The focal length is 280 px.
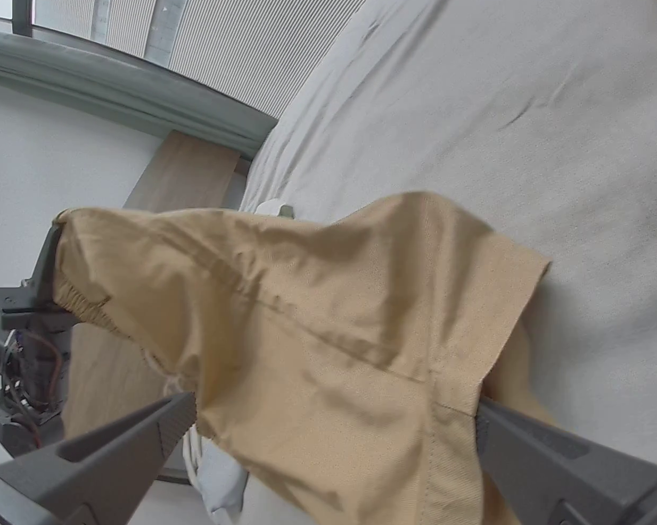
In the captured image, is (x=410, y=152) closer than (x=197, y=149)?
Yes

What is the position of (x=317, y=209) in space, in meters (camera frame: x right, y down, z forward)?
(-0.017, -0.082, 0.422)

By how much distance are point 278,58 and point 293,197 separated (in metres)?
0.920

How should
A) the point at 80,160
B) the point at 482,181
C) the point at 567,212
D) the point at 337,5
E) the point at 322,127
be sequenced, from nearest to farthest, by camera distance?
the point at 567,212 < the point at 482,181 < the point at 322,127 < the point at 337,5 < the point at 80,160

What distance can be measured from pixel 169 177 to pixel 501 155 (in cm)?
130.2

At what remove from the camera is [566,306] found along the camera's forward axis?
10.9cm

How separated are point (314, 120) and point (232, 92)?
88.6cm

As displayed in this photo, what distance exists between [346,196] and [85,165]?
1.342 m

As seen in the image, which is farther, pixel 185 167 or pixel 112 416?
pixel 185 167

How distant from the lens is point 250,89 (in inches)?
45.63

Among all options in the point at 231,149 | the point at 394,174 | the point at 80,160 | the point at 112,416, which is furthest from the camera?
the point at 231,149

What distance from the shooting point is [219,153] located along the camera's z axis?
1.298 metres

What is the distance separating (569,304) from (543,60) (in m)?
0.174

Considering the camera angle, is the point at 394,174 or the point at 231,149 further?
the point at 231,149

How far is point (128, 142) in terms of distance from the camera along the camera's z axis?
44.65 inches

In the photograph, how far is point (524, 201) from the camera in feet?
0.468

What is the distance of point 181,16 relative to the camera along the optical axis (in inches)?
33.27

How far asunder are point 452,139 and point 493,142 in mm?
44

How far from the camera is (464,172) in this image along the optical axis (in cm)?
19.1

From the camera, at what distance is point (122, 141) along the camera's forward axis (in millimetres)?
1119

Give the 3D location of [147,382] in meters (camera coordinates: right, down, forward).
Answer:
(-0.591, 0.396, 0.760)

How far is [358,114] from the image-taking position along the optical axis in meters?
0.395

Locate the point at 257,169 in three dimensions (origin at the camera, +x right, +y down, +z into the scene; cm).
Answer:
(-30.1, -39.8, 112.3)
